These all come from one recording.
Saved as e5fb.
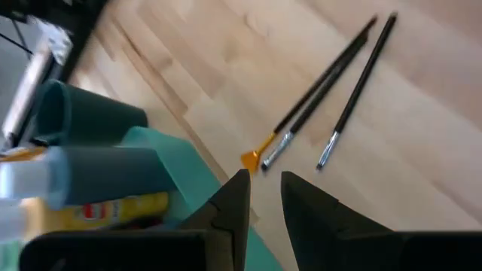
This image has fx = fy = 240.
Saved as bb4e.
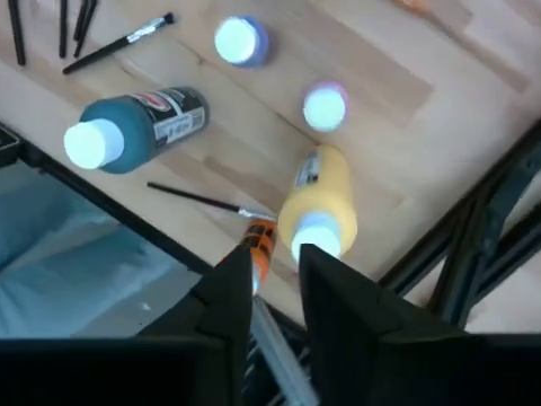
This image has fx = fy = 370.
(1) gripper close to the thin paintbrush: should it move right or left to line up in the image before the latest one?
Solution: Right
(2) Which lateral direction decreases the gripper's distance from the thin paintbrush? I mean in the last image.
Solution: Left
